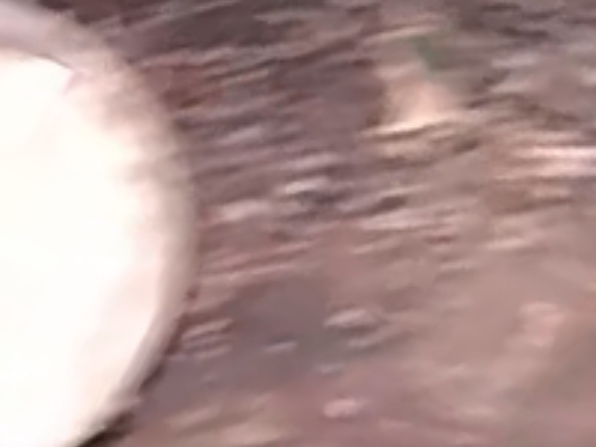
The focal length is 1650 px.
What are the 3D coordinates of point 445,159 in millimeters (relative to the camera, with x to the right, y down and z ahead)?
(35, -15, 400)

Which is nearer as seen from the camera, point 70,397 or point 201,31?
point 70,397

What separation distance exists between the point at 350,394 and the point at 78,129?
0.092 meters

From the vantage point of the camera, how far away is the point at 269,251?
38.9 centimetres

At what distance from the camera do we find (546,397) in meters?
0.376

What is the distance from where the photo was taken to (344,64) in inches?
16.24

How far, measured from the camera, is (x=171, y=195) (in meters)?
0.391

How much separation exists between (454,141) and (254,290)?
6.2 cm

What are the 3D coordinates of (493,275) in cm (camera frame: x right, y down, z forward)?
(4.5, 1.2, 38.7)

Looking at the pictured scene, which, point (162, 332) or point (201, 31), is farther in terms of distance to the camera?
point (201, 31)

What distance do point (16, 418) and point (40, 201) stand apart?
54 mm

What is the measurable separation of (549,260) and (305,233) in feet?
0.186

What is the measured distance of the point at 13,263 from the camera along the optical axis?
37.8 centimetres

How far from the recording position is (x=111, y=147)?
39.6cm

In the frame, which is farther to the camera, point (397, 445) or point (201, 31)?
point (201, 31)

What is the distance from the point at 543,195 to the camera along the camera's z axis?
15.60 inches

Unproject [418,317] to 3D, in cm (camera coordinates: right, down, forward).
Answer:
(2.7, 2.1, 38.3)

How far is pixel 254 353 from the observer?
0.378m

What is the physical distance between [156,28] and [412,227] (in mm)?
83

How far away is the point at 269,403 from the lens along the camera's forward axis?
373 mm

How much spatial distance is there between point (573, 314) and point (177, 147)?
101mm
